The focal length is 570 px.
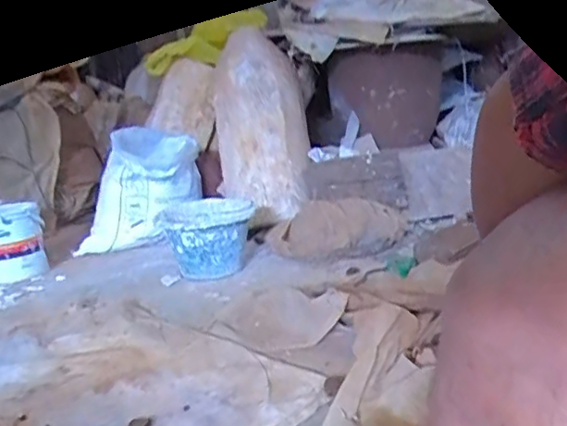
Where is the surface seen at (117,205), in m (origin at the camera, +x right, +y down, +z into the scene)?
(-0.495, -0.023, 1.692)

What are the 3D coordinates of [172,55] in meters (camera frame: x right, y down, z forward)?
(-0.374, -0.532, 1.918)

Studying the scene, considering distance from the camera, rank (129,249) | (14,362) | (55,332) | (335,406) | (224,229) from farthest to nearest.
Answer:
(129,249), (224,229), (55,332), (14,362), (335,406)

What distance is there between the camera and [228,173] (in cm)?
170.4

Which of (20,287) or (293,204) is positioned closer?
(20,287)

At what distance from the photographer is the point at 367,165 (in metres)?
1.695

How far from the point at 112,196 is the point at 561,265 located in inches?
63.63

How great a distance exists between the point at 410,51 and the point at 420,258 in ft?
2.526

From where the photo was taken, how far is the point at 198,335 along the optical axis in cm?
110.3

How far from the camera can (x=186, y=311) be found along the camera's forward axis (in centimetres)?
123.6

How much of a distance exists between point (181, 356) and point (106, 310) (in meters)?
0.296

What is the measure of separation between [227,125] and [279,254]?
1.627ft

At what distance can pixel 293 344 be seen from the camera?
40.59 inches

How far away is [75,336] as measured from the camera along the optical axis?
112.9 centimetres

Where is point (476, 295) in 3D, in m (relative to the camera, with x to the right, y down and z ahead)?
(0.065, 0.028, 0.192)

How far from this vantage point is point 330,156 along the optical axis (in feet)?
5.749

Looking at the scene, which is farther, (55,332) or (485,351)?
(55,332)

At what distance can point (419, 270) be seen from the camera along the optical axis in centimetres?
129.8

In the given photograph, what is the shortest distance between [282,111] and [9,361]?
1.024 metres

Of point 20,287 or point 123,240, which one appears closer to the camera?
point 20,287

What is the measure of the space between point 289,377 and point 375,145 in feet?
3.386

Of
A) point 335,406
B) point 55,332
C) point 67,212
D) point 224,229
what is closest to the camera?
point 335,406

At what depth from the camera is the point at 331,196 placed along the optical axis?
1.633m
